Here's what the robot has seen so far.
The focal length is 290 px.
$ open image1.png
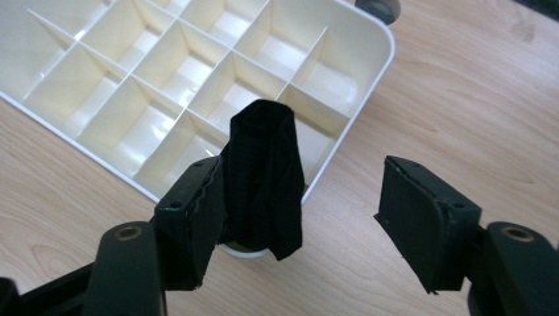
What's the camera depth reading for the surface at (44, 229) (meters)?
approximately 0.251 m
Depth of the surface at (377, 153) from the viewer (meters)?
approximately 0.270 m
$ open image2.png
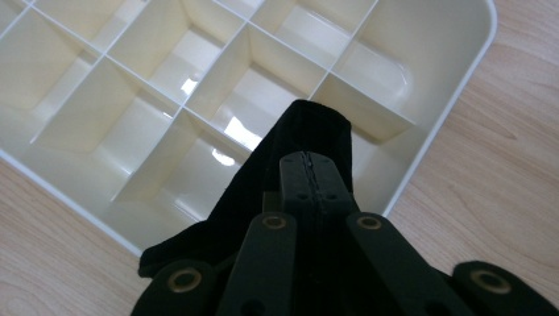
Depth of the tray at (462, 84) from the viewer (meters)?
approximately 0.132 m
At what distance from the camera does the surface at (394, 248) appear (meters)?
approximately 0.062 m
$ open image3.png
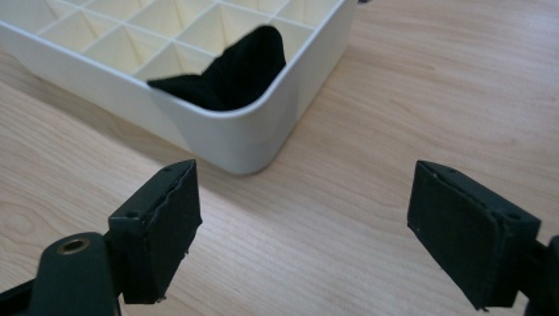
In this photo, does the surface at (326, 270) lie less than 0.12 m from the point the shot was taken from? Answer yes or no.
no
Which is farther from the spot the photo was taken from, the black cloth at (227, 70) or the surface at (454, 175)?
the black cloth at (227, 70)
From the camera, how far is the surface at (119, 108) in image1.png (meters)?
approximately 0.240 m
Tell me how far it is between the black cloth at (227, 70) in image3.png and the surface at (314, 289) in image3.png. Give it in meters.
approximately 0.148 m
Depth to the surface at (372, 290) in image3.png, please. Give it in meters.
approximately 0.168 m
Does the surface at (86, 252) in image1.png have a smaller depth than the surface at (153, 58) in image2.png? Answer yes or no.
no
